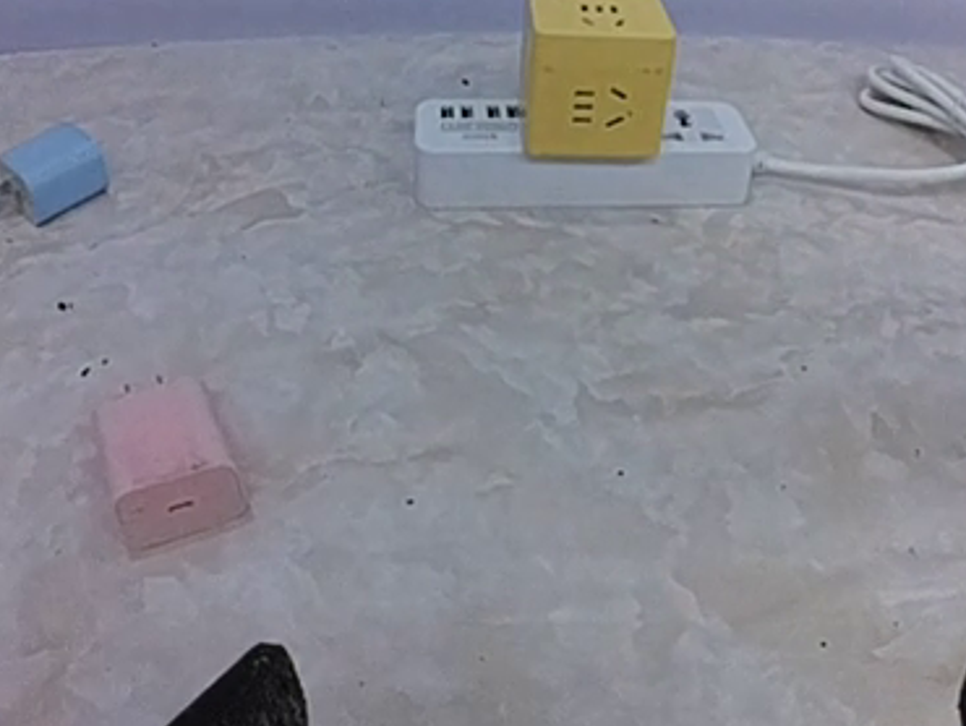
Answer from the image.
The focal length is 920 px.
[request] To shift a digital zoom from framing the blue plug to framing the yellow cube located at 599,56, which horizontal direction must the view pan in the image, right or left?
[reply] right
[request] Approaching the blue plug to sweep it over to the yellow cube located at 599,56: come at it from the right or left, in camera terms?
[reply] left
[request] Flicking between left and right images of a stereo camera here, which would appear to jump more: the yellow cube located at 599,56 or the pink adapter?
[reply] the pink adapter
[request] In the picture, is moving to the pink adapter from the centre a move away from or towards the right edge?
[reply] away from
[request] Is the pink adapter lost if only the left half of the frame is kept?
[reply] no
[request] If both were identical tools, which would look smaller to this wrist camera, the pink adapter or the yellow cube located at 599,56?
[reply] the yellow cube
